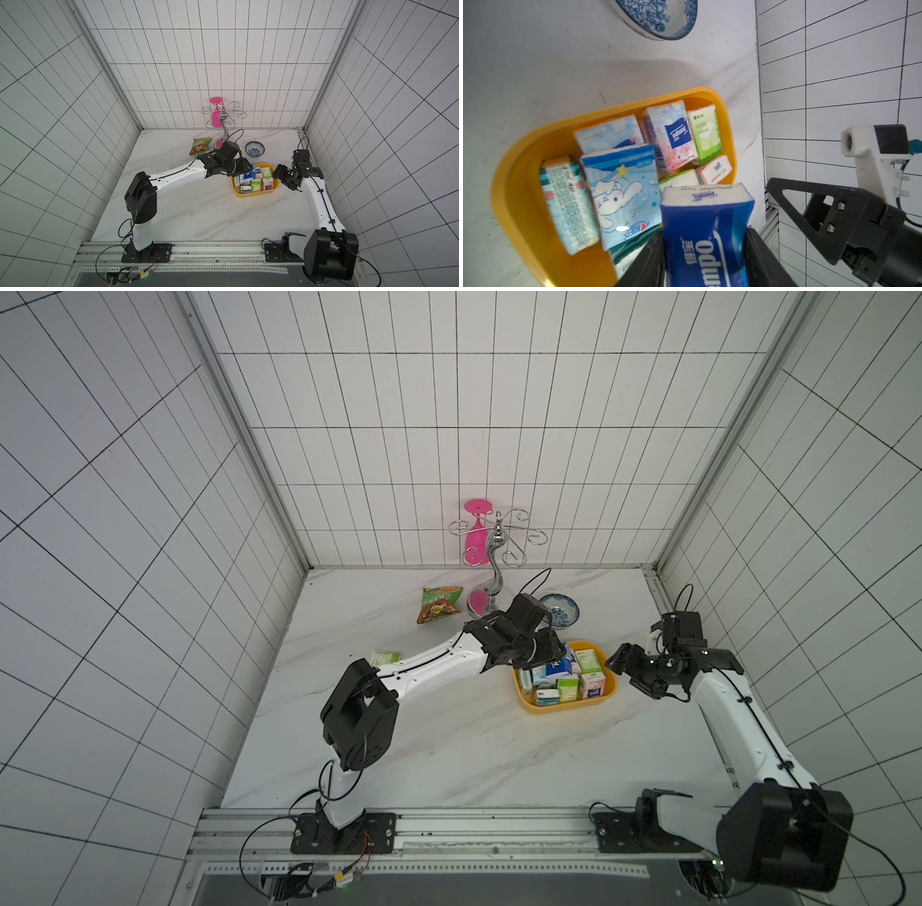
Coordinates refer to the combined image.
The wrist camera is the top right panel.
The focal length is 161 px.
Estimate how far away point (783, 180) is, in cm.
17.3
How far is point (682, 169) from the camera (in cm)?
22.5
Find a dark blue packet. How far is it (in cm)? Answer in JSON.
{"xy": [706, 214], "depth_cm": 7.8}
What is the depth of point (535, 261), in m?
0.113
